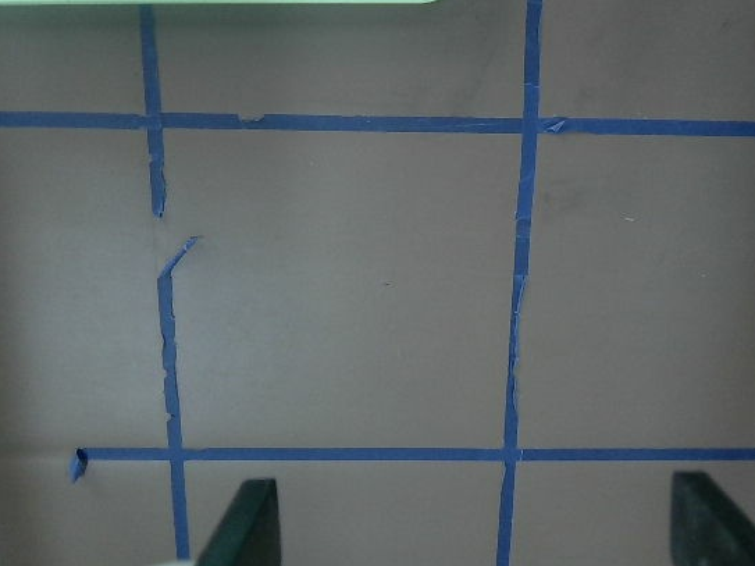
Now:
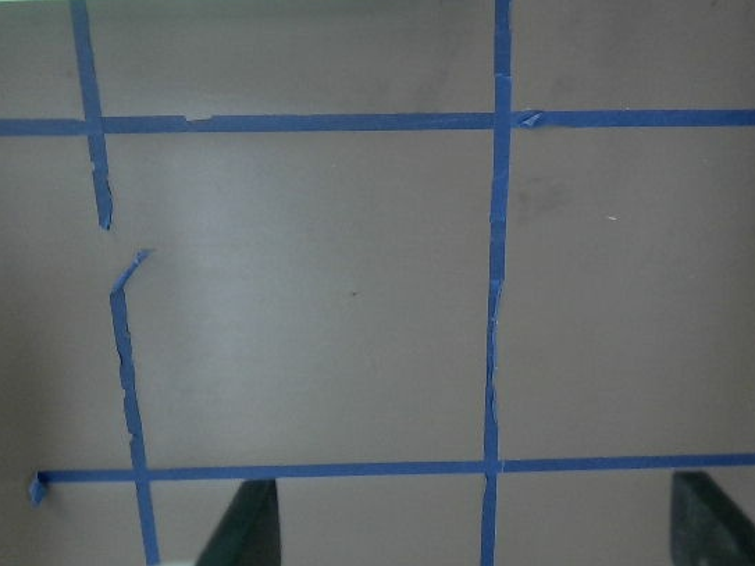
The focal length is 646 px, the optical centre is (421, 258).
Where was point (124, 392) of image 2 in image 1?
[165, 373]
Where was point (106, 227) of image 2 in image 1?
[159, 215]
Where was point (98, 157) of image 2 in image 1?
[155, 150]
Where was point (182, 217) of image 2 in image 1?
[230, 208]
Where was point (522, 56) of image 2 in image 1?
[549, 67]
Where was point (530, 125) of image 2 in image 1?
[556, 131]
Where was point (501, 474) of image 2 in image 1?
[519, 463]
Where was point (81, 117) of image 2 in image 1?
[142, 113]
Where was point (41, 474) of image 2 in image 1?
[80, 451]
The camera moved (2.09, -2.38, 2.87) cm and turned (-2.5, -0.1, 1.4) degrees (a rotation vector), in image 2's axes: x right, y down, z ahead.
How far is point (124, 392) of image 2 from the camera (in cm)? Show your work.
Match in image 1: (165, 373)
Lens distortion: small
Without the rotation = (165, 373) rotated by (2.5, 0.1, -1.4) degrees = (171, 350)
Parallax in x = 171 - 124 = 47 px
Pixels from centre = 171 - 421 = -250 px
Depth = (focal length · move right - pixels from centre · move ahead) / parallax = (646 · 2.09 - (-250) · 2.87) / 47 = (1350.14 - (-717.5)) / 47 = 2067.64 / 47 = 44.0 cm
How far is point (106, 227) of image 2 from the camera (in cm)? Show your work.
Match in image 1: (159, 215)
Lens distortion: small
Without the rotation = (159, 215) rotated by (2.5, 0.1, -1.4) degrees = (158, 193)
Parallax in x = 158 - 106 = 52 px
Pixels from centre = 158 - 421 = -263 px
Depth = (focal length · move right - pixels from centre · move ahead) / parallax = (646 · 2.09 - (-263) · 2.87) / 52 = (1350.14 - (-754.81)) / 52 = 2104.95 / 52 = 40.5 cm
